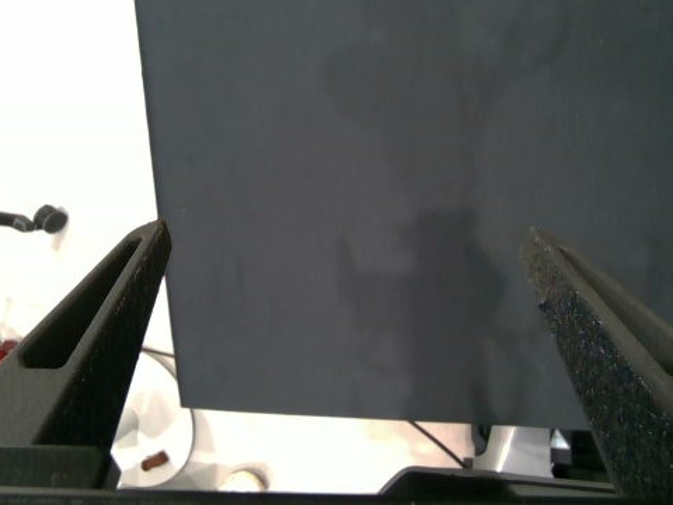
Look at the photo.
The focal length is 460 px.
### I want to know how far the surface at x=369, y=274 is from the camera. Use m. A rough figure will do.
0.39 metres

### I'd like to know which is nearer the camera: the surface at x=195, y=378 or the surface at x=607, y=220.
The surface at x=607, y=220

### i need the depth for the surface at x=86, y=472
Use m. A rough figure will do.
0.06 metres

### How far is the surface at x=212, y=371 from where the picture was taken? Use m. A rough figure will do.
0.43 metres

### I need the actual distance from the surface at x=610, y=30 to the surface at x=369, y=274, not the on-screen one. Use m. A rough figure will do.
0.25 metres

### Distance of the surface at x=595, y=39 from the lens? Use m. A rough figure will do.
0.33 metres

### How far is the surface at x=595, y=39 to the surface at x=195, y=378? Use m. A rough figure will do.
0.43 metres

### Please compute the straight-line distance between the surface at x=607, y=220 and the surface at x=86, y=472. Use m. A rough figure will do.
0.37 metres

